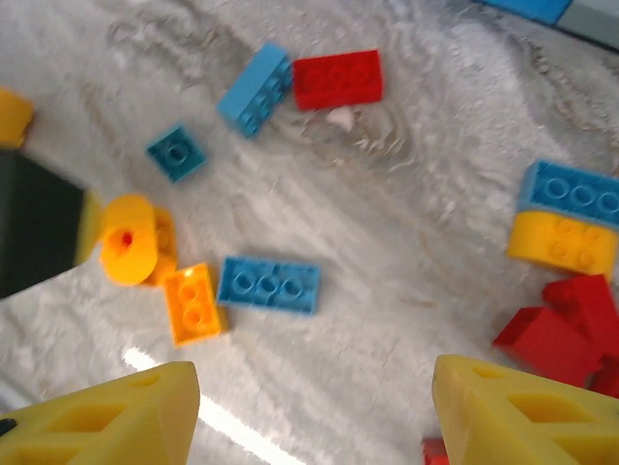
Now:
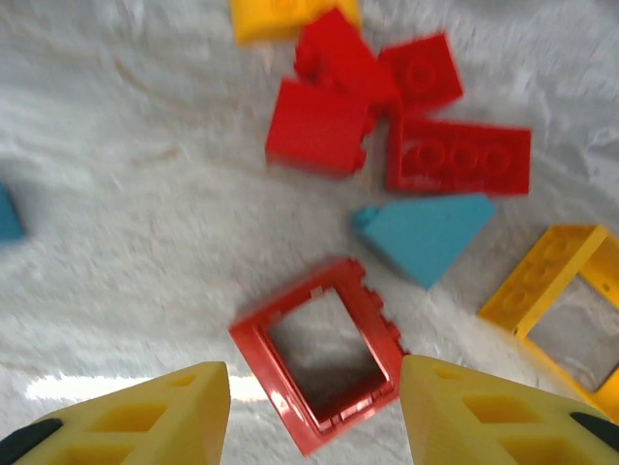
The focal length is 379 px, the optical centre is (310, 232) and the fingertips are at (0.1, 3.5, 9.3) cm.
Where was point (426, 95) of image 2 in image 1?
out of view
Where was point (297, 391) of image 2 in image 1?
out of view
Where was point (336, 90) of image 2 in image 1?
[578, 330]
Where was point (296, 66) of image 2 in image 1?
[545, 291]
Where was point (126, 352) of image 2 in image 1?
[335, 421]
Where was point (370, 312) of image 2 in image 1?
out of view
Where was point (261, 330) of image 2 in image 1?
out of view
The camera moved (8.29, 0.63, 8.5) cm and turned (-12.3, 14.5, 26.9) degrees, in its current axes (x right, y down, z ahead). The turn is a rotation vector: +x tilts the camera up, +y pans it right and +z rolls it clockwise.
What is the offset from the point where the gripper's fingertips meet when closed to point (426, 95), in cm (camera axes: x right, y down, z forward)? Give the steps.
In image 1: out of view, so can't triangulate
Depth ≈ 17.0 cm
Right of the camera = (x − centre x) × depth / focal length = (426 − 310) × 17.0 / 379 = 5.2 cm
Down from the camera = (y − centre y) × depth / focal length = (95 − 232) × 17.0 / 379 = -6.1 cm
Offset = (right, down, depth) − fingertips = (5.2, -6.1, 17.0) − (0.1, 3.5, 9.3) = (5.1, -9.6, 7.7) cm
Between the fingers? no
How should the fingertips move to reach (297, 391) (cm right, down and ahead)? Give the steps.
In image 1: out of view, so can't triangulate
Depth ≈ 15.7 cm
Right of the camera = (x − centre x) × depth / focal length = (297 − 310) × 15.7 / 379 = -0.5 cm
Down from the camera = (y − centre y) × depth / focal length = (391 − 232) × 15.7 / 379 = 6.6 cm
Offset = (right, down, depth) − fingertips = (-0.5, 6.6, 15.7) − (0.1, 3.5, 9.3) = (-0.6, 3.1, 6.4) cm
Between the fingers? no
